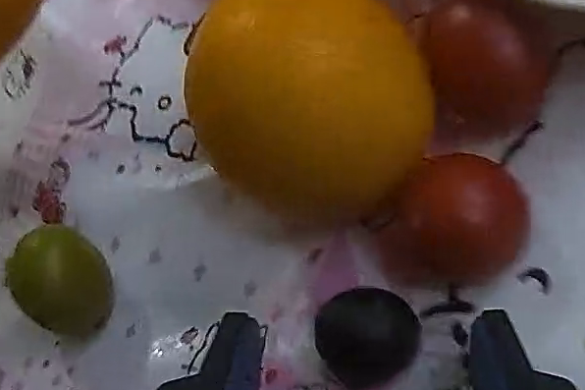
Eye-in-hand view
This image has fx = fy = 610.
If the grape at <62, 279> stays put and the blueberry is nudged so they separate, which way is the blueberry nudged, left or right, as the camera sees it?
right
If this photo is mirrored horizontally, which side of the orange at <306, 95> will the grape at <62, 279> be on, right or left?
right
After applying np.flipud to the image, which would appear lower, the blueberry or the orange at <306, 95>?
the orange
